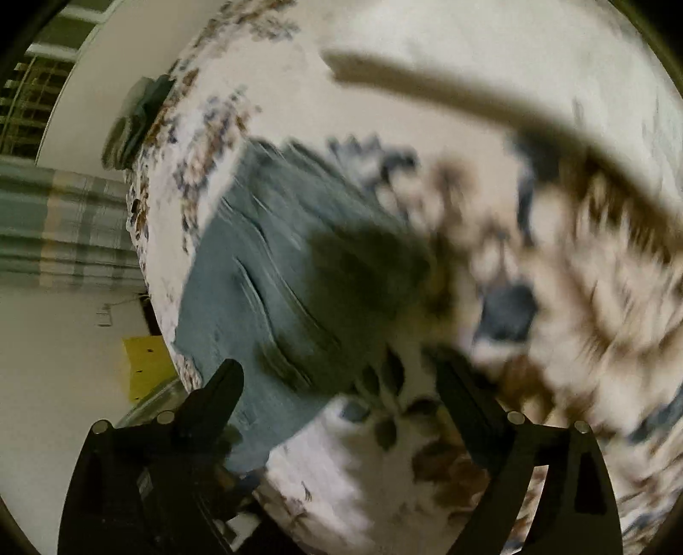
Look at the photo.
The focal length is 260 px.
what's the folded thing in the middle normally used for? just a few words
wearing on your legs
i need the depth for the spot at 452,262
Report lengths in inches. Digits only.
6.5
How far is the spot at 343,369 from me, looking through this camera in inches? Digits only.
8.0
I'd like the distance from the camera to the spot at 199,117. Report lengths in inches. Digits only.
15.5
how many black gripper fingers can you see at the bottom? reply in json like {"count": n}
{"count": 2}
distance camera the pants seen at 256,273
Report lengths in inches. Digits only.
9.8
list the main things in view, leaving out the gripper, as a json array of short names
["folded grey-blue pants", "floral sheet", "folded dark green cloth", "striped curtain", "yellow boxy object", "white padded item", "window"]
